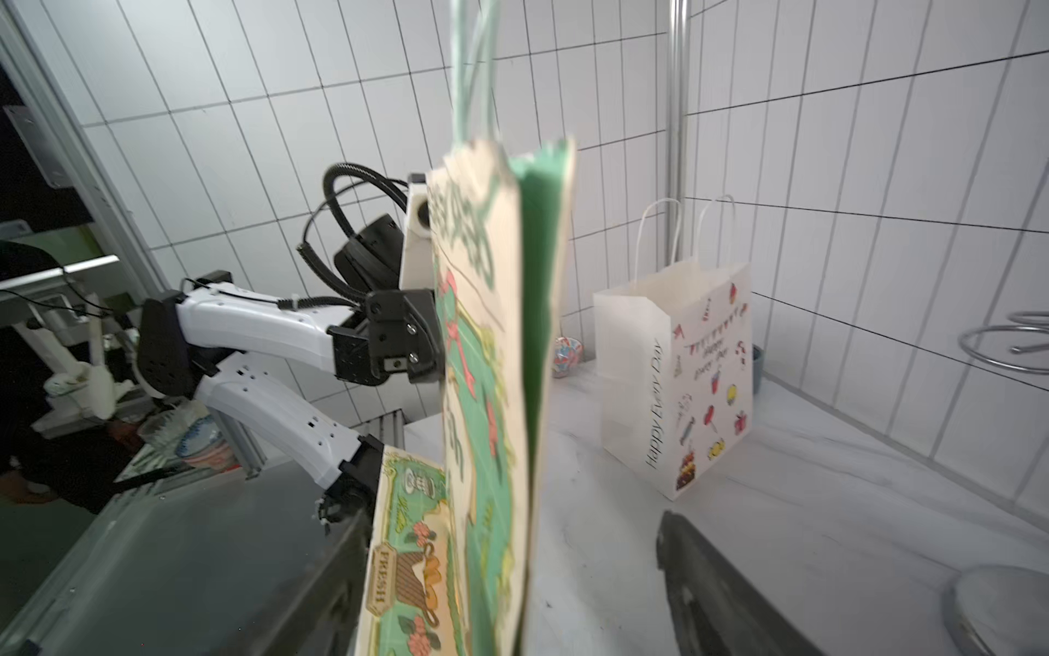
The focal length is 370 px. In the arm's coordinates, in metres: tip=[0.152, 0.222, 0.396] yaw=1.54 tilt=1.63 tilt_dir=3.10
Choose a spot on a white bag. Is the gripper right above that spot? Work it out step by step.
White bag: at (672, 322)
Where the gripper would land: below the image
Gap right in the image: about 0.172 m
Gap up in the image: about 0.322 m
Image right, in the arm's axes = (cos(yaw), sin(yaw)) = (cos(1.54), sin(1.54)) = (0.031, 1.000)
Image up, in the arm's axes = (-sin(yaw), cos(yaw)) = (-1.000, 0.031)
Move = gap right * image right + gap up * image up = 0.172 * (0.031, 1.000) + 0.322 * (-1.000, 0.031) = (-0.317, 0.182) m
Goal = tip + move = (0.152, 0.222) + (-0.317, 0.182) = (-0.165, 0.404) m
Distance to move = sqrt((-0.317)^2 + 0.182^2) = 0.366 m
Lined up (within 0.02 m)? 0.366 >= 0.02, so no
